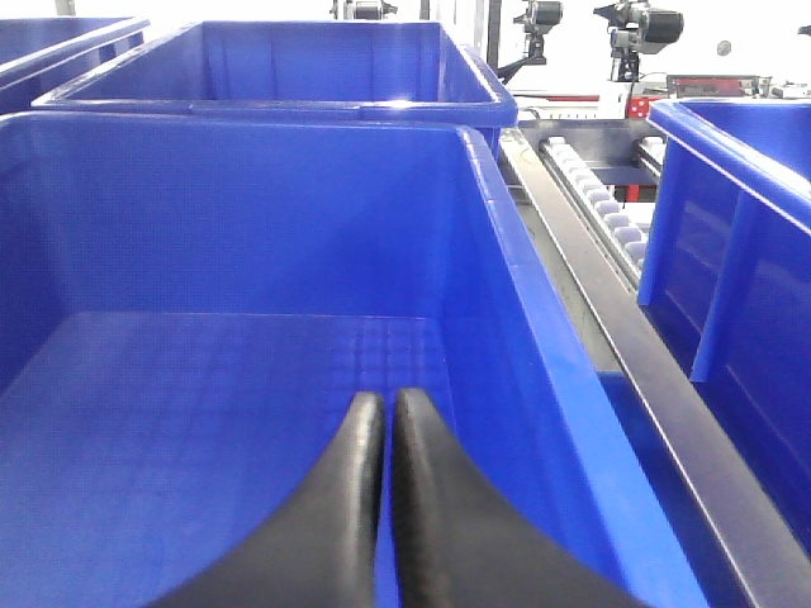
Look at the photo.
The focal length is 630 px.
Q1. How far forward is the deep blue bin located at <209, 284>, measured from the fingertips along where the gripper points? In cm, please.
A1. About 34.9 centimeters.

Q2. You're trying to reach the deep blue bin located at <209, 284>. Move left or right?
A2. Left.

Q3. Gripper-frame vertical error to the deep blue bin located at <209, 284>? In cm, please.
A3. 11.2 centimeters down.

